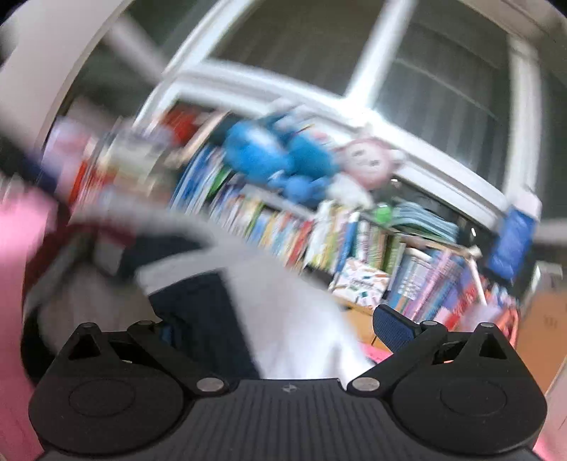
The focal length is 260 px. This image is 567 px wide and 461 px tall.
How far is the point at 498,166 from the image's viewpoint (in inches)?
31.31

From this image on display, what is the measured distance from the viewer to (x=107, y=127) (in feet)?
2.142

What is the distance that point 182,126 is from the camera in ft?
2.059

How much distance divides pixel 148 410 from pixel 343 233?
0.658 metres

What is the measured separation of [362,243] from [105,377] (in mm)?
667

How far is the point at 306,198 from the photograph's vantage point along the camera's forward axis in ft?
2.173

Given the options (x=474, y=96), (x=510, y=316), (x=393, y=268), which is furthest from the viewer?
(x=474, y=96)

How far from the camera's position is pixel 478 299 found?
0.549 meters

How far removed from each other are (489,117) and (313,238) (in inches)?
38.25

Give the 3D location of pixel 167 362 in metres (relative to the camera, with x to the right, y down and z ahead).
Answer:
(-0.034, 0.032, 0.063)

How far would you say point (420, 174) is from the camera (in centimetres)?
76.6

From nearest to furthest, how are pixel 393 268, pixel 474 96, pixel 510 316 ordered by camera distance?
pixel 510 316 < pixel 393 268 < pixel 474 96

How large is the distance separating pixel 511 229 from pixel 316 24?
3.404 feet

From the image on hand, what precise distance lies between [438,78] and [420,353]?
3.948 ft

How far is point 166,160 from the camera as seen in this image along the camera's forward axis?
0.591 metres

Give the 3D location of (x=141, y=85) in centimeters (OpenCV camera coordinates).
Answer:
(-54.5, -58.8, 73.6)

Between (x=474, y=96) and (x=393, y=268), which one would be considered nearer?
(x=393, y=268)

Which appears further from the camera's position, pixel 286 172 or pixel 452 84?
pixel 452 84

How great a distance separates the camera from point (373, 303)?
1.968 feet

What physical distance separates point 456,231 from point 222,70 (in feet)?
3.159

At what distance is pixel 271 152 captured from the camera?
645mm

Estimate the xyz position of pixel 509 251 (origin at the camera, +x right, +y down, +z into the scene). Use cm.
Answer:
(60.3, 1.5, 54.7)
